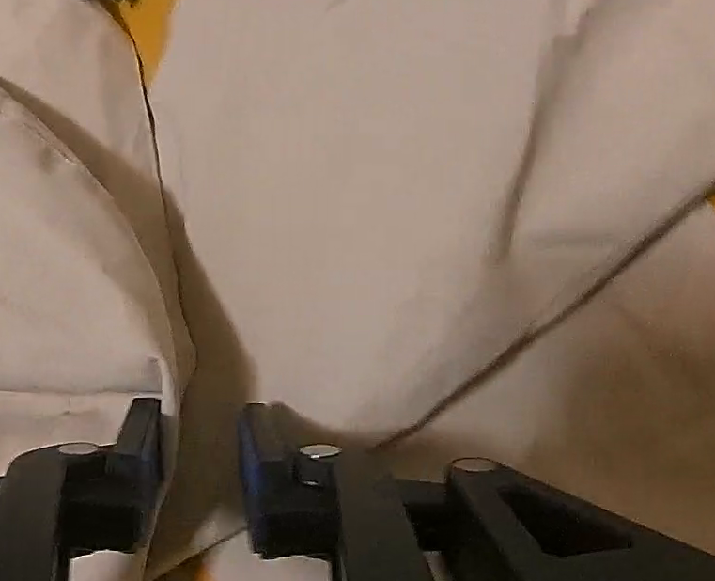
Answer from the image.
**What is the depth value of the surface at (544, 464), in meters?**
about 0.151 m

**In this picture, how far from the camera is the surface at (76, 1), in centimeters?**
about 20.6 cm

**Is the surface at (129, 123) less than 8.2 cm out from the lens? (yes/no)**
no

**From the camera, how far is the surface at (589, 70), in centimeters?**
about 14.0 cm

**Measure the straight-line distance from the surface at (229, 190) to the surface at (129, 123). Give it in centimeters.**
about 4.3 cm

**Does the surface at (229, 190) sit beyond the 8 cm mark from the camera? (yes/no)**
yes

